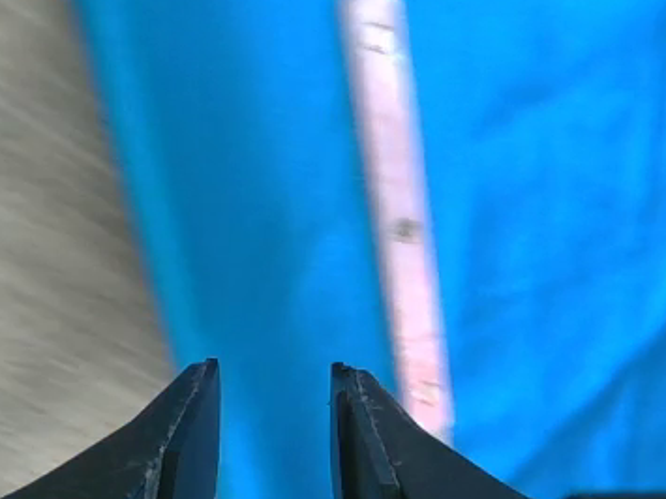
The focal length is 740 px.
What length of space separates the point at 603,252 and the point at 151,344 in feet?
0.438

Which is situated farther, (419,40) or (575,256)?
(575,256)

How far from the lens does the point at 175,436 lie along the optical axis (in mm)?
101

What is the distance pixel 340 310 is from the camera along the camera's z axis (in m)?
0.189

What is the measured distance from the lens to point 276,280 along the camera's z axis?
17.9cm

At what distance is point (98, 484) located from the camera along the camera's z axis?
8.2 cm

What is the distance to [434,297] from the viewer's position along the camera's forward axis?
19.9 centimetres

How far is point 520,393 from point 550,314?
0.083 feet

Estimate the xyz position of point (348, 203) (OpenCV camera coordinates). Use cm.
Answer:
(0.3, -1.1, 18.3)

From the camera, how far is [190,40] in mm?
158

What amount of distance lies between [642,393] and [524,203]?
84 mm

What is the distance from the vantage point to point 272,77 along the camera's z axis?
168 millimetres

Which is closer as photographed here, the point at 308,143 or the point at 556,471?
the point at 308,143

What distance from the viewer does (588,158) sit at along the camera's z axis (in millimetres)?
211

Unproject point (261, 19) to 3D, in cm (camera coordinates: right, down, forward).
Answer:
(-1.6, -5.0, 16.4)

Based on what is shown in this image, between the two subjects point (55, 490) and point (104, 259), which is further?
point (104, 259)

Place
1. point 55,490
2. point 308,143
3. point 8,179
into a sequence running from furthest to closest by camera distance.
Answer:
point 308,143 → point 8,179 → point 55,490

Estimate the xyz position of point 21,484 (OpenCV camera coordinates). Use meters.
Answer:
(-0.075, 0.057, 0.169)

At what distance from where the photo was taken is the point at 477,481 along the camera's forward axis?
8.8cm

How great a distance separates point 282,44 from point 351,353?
79 millimetres

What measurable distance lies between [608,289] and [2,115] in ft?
0.569

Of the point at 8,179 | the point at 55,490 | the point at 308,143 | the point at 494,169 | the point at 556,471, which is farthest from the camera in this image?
the point at 556,471

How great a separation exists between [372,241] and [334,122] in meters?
0.031
